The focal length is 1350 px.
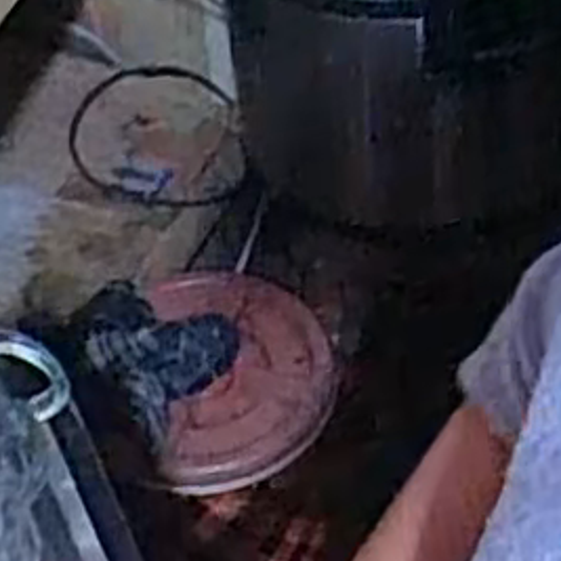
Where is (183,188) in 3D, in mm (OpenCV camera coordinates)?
(-129, -122, 1797)

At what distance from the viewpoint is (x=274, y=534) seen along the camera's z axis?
1500 mm

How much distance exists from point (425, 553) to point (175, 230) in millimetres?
1335

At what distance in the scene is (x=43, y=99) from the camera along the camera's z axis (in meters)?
1.83

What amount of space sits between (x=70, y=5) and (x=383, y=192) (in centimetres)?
54.4

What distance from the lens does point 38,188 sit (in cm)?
178.6

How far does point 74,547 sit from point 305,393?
67.9cm

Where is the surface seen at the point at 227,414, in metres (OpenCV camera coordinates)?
(-0.054, 0.139, 1.379)

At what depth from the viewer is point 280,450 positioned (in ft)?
4.50

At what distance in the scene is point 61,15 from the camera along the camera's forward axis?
1.76m

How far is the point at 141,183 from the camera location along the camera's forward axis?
1799 mm

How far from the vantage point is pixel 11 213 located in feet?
5.78

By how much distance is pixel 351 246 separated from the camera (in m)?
1.54

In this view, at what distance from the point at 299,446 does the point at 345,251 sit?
26.8cm

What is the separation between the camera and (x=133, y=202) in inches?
70.05

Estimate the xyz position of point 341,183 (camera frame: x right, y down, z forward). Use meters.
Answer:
(0.068, -0.108, 1.533)

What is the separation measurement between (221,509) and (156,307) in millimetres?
246
